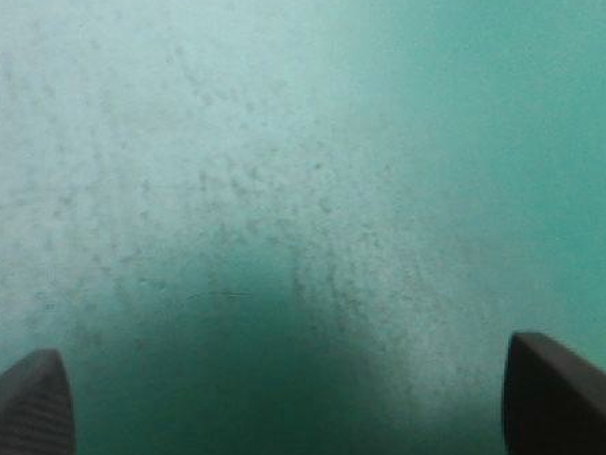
How far would I have to move to get from the point at <530, 428> to the point at <591, 412> in a straight line, in cm? No need to be exact. Just the number. Answer: 2
As seen in the photo, which lies farther from the camera: the point at <518, 429> or the point at <591, 412>? Answer: point at <518, 429>
Depth reading at the point at <555, 443>, in cm? No need to be exact. Just the number. Answer: 10
